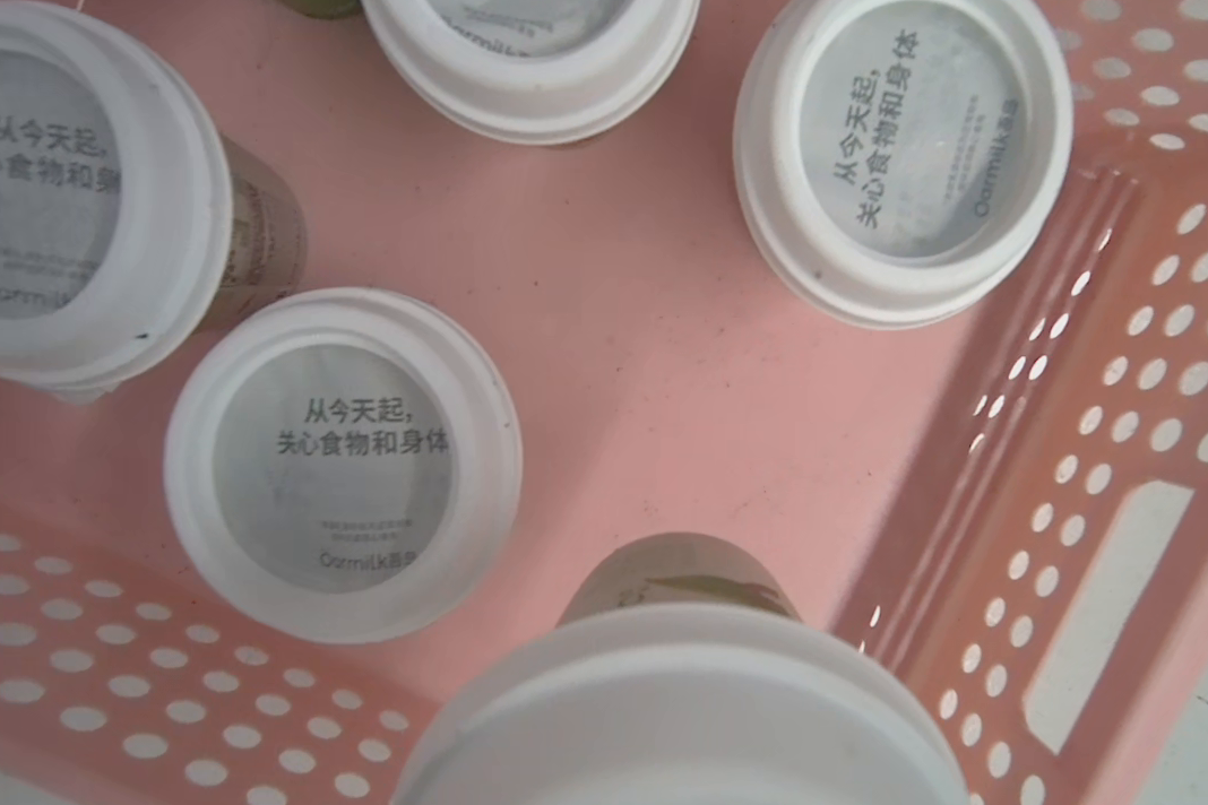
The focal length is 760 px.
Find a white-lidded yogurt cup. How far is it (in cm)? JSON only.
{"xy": [345, 435], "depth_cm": 16.6}
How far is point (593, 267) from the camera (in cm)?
23.3
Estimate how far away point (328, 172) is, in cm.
22.6
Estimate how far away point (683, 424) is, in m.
0.24
